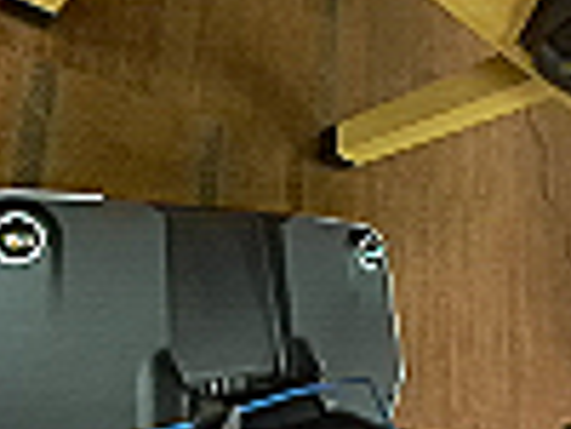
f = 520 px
(1) Checking: how far is the wooden table leg at pixel (x=442, y=122) from my camera right now, in mm?
Solution: The wooden table leg at pixel (x=442, y=122) sits about 962mm away.
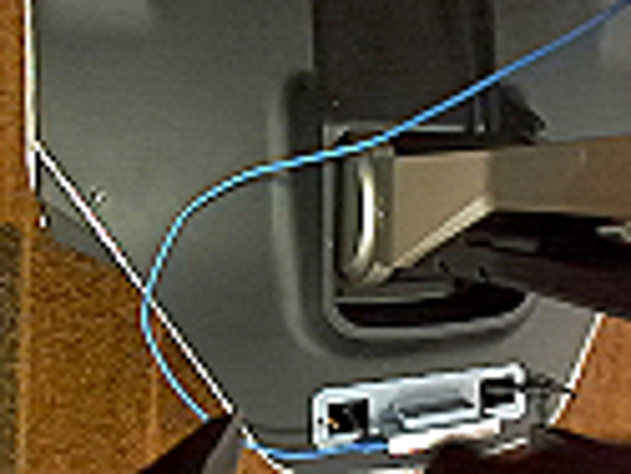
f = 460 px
(2) Checking: how far is the white connector panel at pixel (x=421, y=410) from my camera right now, in mm?
Solution: The white connector panel at pixel (x=421, y=410) sits about 417mm away.
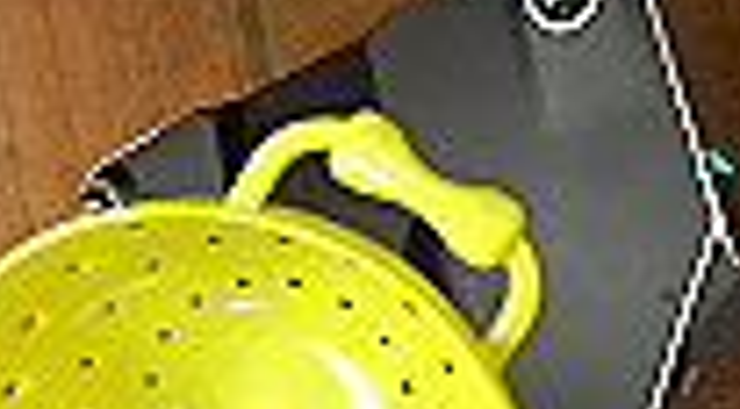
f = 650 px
(3) Checking: how far is point (x=535, y=75) from my camera right now, in mm?
Solution: Point (x=535, y=75) sits about 466mm away.
